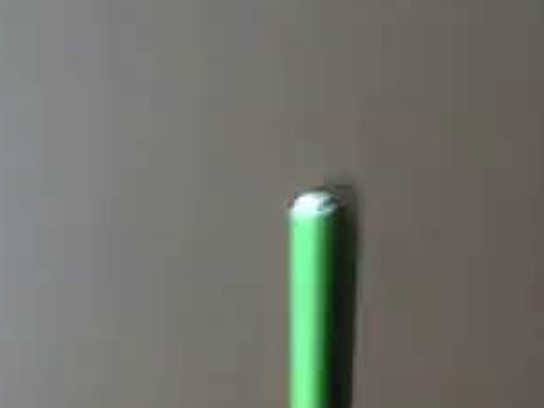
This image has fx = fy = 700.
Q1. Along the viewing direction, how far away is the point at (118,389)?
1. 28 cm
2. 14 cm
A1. 1

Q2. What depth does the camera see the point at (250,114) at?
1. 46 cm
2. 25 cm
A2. 2

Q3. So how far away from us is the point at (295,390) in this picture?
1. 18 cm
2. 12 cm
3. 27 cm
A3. 3

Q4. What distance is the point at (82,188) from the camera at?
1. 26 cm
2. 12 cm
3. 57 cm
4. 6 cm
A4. 1

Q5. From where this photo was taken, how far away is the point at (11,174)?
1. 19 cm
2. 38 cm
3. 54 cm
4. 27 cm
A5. 4

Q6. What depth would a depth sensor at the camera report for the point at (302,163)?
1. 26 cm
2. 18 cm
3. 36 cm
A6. 1

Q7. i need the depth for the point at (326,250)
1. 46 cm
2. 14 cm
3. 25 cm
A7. 3

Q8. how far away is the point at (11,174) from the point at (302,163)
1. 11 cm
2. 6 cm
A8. 1

